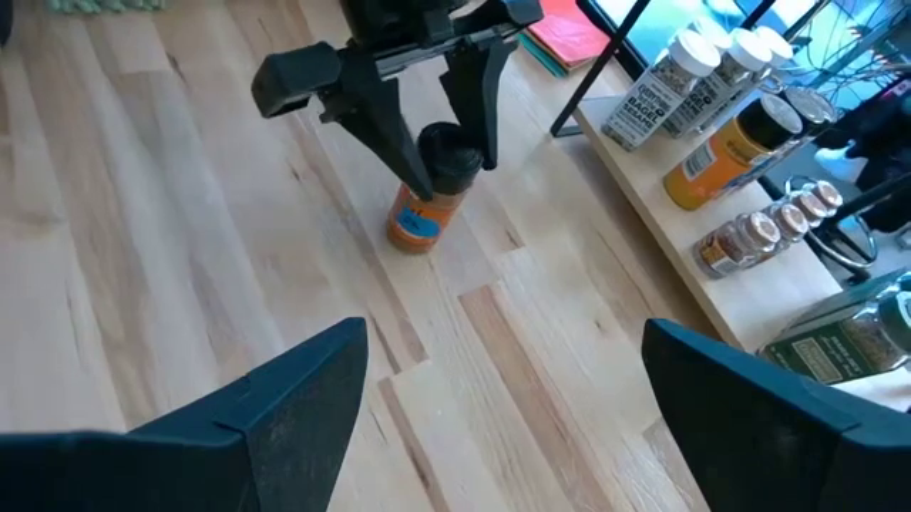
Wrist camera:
Which side of the image should the black cap at pixel x=770, y=123 move toward to become horizontally centred? -> left
Camera directions only: what left/right, up/down and forward/back move takes the black cap at pixel x=770, y=123 to the spice jar at pixel x=656, y=94? Roughly is fine. -> 0.08 meters to the left / 0.04 meters up / 0.04 meters forward
is a 0.03 meters opening between the fingers wide enough for the black cap at pixel x=770, y=123? -> no
Is the spice jar too wide for the jaws at an opening of 0.068 meters? -> no
